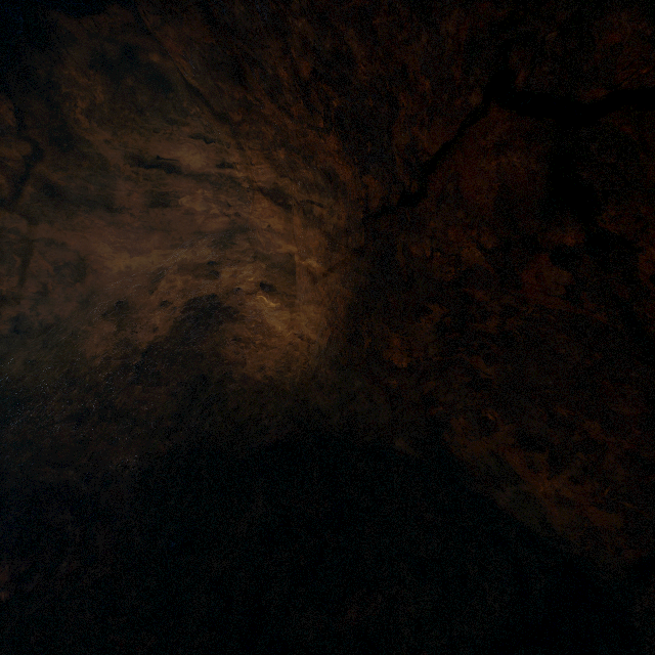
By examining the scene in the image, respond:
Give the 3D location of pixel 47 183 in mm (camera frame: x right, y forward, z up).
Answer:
(-4193, 4906, 2154)

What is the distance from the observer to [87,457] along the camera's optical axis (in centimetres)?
333

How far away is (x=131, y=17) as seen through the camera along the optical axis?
372 centimetres

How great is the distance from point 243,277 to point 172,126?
2.78m

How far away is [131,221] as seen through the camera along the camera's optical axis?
5.72m

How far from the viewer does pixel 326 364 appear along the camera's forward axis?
10.8 feet

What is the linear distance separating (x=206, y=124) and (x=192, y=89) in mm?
823

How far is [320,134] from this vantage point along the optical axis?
314 cm

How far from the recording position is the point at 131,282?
18.6ft

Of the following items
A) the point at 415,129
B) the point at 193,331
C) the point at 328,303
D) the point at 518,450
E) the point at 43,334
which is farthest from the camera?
the point at 43,334

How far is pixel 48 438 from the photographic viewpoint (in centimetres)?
356

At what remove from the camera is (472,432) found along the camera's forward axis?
2568 mm

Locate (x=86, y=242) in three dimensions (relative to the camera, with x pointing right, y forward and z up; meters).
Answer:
(-4.14, 5.63, 1.47)

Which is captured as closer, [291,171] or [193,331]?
[291,171]

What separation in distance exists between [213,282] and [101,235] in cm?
234

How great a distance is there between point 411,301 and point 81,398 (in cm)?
396

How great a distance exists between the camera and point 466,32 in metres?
1.48

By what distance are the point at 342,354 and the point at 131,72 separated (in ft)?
16.8

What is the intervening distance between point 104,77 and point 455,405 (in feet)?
19.7

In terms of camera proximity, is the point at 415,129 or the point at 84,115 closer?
the point at 415,129

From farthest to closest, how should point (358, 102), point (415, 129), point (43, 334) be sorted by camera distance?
point (43, 334), point (358, 102), point (415, 129)

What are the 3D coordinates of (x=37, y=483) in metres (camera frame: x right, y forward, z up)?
(-2.81, 3.17, -1.51)

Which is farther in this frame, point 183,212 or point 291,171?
point 183,212
